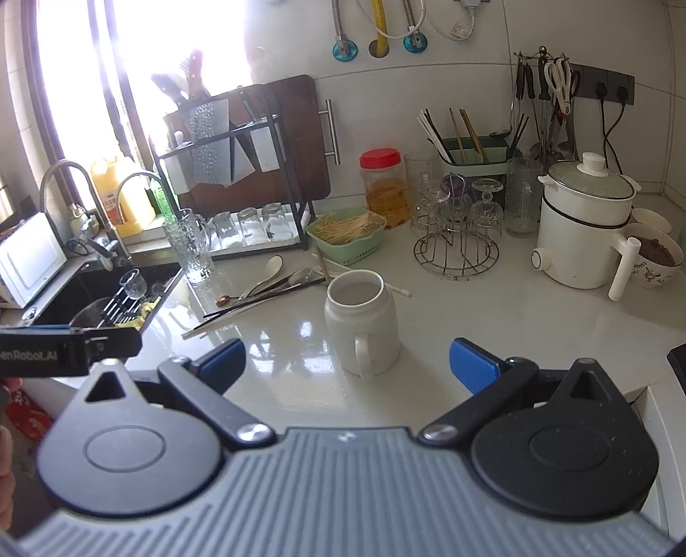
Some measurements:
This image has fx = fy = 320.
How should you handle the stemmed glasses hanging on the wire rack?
Grip them gently and lift them slowly, since glass can break easily.

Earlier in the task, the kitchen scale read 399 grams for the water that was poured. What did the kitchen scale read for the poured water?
399 grams

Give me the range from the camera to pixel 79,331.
123 millimeters.

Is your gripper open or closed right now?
It is open.

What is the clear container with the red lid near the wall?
It is a jar with something orange-brown inside.

